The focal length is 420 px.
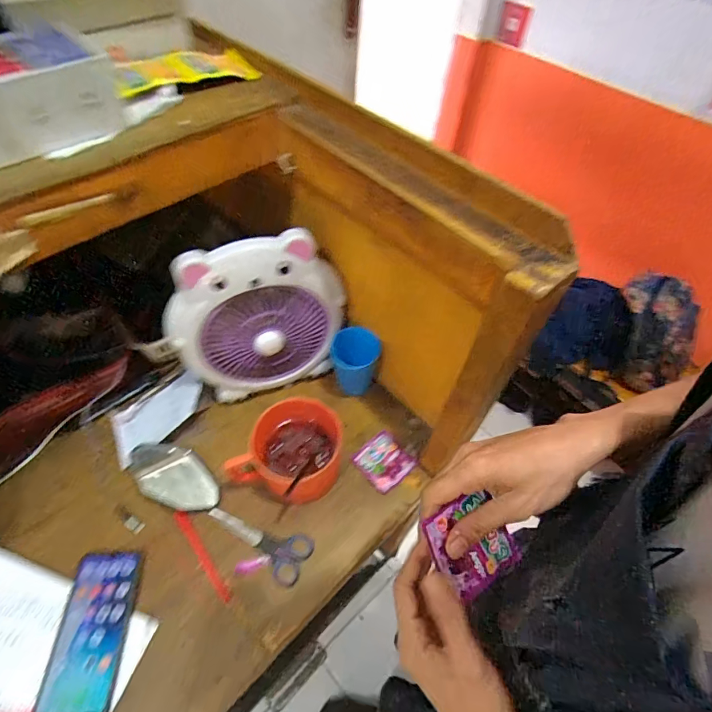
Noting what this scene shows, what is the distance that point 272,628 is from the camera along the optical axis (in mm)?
511

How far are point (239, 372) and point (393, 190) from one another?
370 mm

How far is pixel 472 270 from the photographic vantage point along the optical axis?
14.89 inches

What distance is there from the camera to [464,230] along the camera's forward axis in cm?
35.9

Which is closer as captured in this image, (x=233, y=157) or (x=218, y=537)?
(x=233, y=157)

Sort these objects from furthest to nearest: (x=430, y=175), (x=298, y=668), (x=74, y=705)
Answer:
(x=298, y=668) > (x=74, y=705) > (x=430, y=175)

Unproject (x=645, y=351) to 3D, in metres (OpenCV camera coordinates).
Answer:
(0.761, -0.013, 1.099)

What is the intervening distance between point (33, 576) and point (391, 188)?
0.632m

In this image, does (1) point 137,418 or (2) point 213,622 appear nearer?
(2) point 213,622

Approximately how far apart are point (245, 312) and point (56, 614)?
0.433 metres

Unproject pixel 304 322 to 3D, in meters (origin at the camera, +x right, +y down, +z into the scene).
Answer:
(-0.075, -0.049, 0.606)

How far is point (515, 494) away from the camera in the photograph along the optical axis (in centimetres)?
32.0

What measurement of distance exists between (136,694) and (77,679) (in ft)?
0.218

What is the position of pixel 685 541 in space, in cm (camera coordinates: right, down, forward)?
(17.0, 9.5, 21.5)

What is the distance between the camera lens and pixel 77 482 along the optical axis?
1.946 feet

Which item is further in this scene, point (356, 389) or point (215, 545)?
point (356, 389)

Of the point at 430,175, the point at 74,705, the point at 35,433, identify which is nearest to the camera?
the point at 430,175

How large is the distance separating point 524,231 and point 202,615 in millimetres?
571

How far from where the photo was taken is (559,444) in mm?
329

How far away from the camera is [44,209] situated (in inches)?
14.68

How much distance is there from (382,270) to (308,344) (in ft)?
0.584

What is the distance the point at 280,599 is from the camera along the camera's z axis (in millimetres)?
529

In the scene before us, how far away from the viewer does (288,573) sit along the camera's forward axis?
0.544 metres
